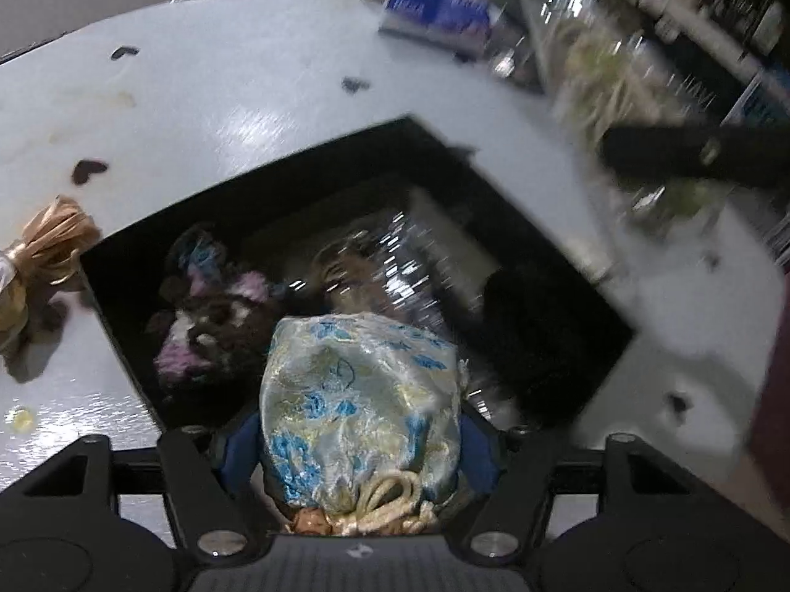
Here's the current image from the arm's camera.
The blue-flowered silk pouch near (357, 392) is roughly 2.3 inches across.
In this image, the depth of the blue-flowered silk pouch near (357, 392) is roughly 5.2 inches.
